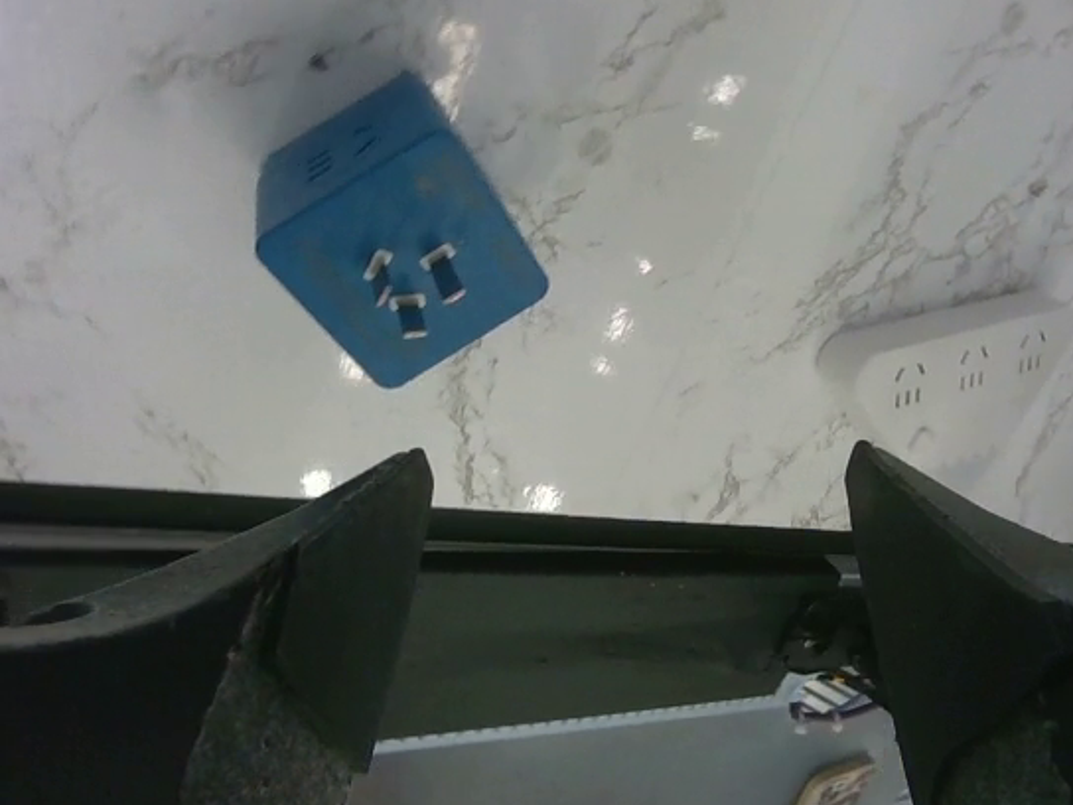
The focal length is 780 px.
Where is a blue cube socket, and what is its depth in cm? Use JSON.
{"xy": [387, 233], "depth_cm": 20.2}
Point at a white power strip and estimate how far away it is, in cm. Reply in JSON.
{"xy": [943, 381], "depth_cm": 38.7}
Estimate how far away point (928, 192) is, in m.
0.36
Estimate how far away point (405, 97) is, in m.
0.22
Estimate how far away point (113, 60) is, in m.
0.21
